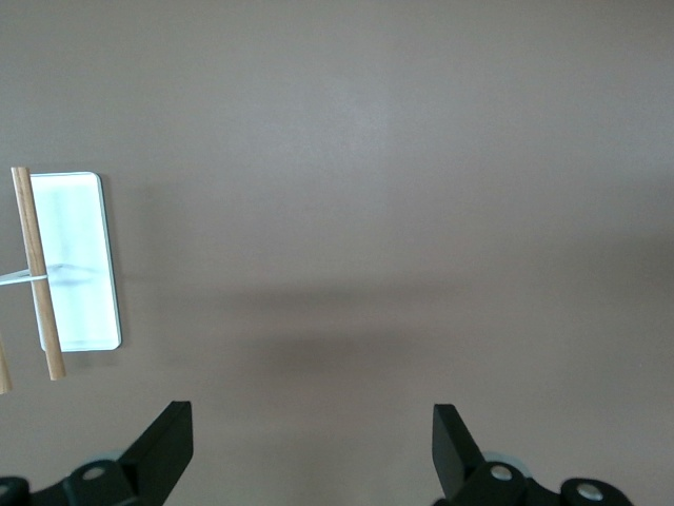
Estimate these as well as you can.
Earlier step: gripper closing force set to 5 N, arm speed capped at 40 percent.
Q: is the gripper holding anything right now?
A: No, there's nothing between the fingers.
Q: Straight-line distance, the point at (573, 469) to the rack at (64, 265)? Roughly is fine. Write numbers in words.
A: seventy-nine centimetres
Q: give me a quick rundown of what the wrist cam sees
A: Mostly a plain grey-brown surface with some soft shadows and reflections. On the left there's a pale panel with wooden rods next to it, partly cut off by the frame. Two black gripper fingers come in from the bottom with nothing between them.
Q: which of the point at (59, 436) and the point at (269, 57) does the camera see from farther away
A: the point at (59, 436)
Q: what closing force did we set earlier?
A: The closing force was set to 5 N.
Q: What's the distance to the rack at (64, 265) from the camera position? Roughly is fine. Write numbers in words.
A: fifty-five centimetres
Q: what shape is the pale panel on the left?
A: rectangle with rounded corners
